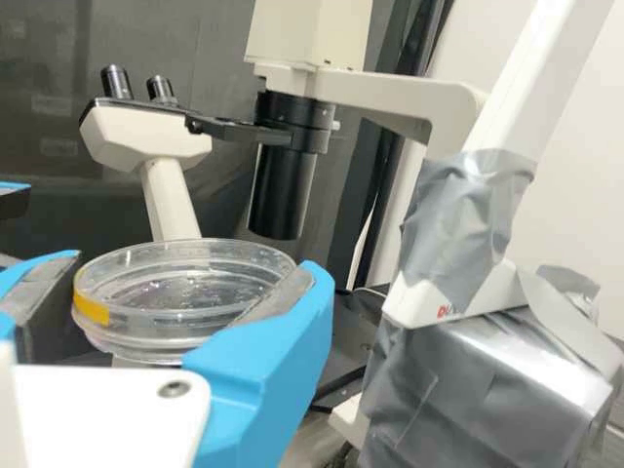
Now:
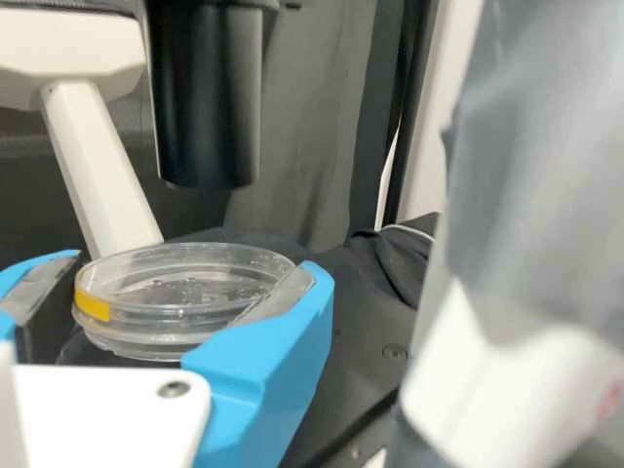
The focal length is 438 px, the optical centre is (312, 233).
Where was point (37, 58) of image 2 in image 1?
[149, 143]
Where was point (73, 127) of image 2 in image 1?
[165, 189]
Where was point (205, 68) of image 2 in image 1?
[286, 178]
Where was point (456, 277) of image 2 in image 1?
[395, 266]
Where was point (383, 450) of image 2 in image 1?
[356, 391]
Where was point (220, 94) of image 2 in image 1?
[291, 190]
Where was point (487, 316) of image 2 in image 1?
[402, 274]
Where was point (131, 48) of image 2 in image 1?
[203, 141]
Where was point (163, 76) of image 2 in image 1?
[263, 178]
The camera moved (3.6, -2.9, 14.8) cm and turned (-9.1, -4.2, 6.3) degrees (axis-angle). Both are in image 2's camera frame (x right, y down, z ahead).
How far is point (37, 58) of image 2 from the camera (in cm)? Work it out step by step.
In image 1: (149, 143)
Lens distortion: small
Without the rotation = (149, 143) rotated by (9.1, 4.2, -6.3) degrees = (166, 88)
Disparity in x = 166 − 37 = 129 px
Pixels from centre = 166 − 312 = -146 px
Depth = (focal length × move right − pixels from centre × move ahead) / disparity = (438 × 3.6 − (-146) × 14.8) / 129 = (1576.8 − (-2160.8)) / 129 = 3737.6 / 129 = 29.0 cm
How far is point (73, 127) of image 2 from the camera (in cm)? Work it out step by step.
In image 1: (165, 189)
Lens distortion: small
Without the rotation = (165, 189) rotated by (9.1, 4.2, -6.3) degrees = (189, 134)
Disparity in x = 189 − 73 = 116 px
Pixels from centre = 189 − 312 = -123 px
Depth = (focal length × move right − pixels from centre × move ahead) / disparity = (438 × 3.6 − (-123) × 14.8) / 116 = (1576.8 − (-1820.4)) / 116 = 3397.2 / 116 = 29.3 cm
